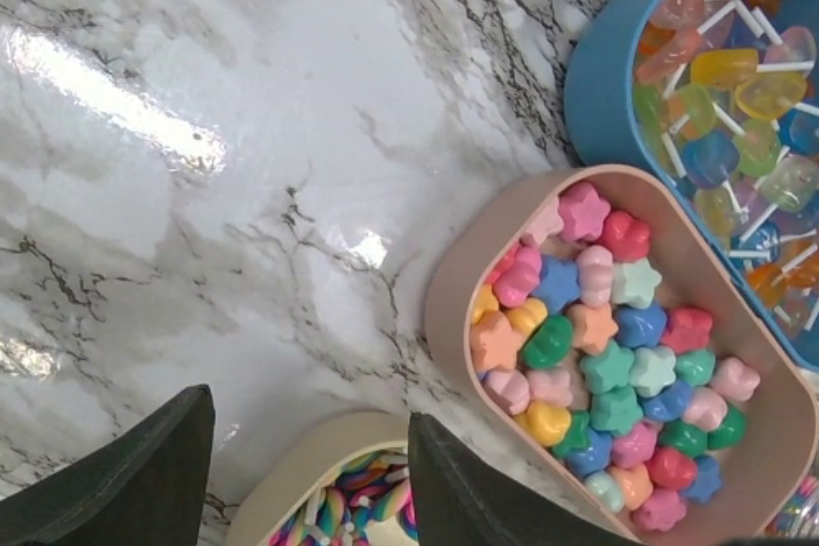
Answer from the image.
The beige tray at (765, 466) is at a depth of 29.7 centimetres.
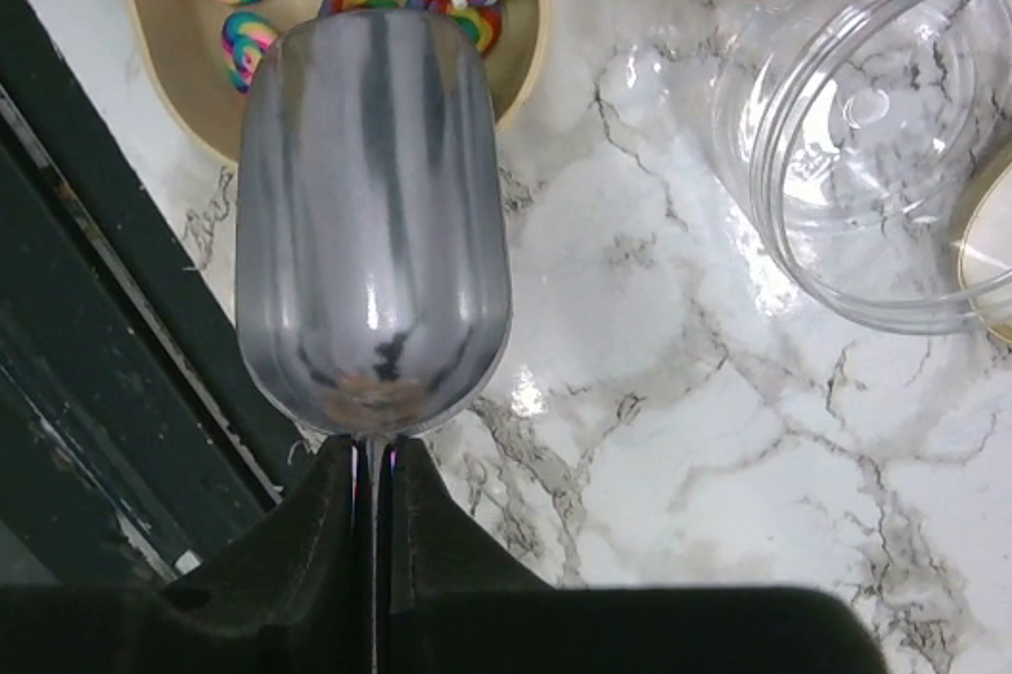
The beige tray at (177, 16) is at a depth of 20.1 centimetres.
